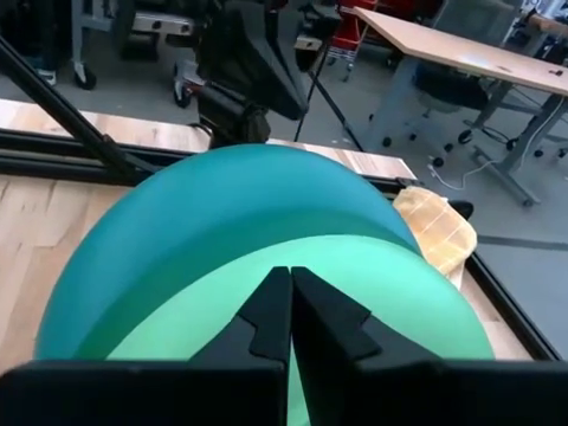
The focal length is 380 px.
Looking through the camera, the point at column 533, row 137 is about 2885 mm away.
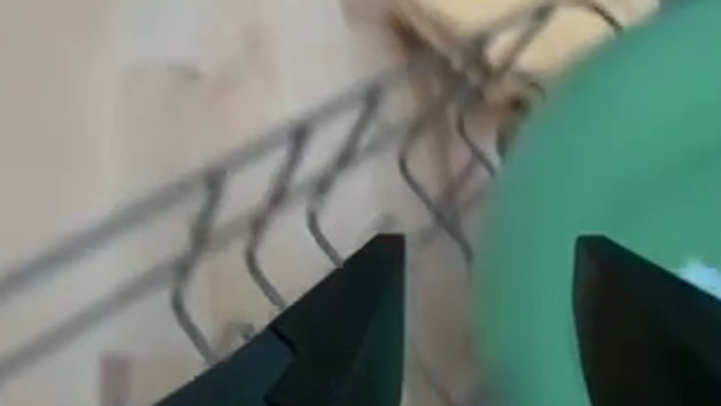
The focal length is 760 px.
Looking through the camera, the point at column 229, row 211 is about 367 mm away.
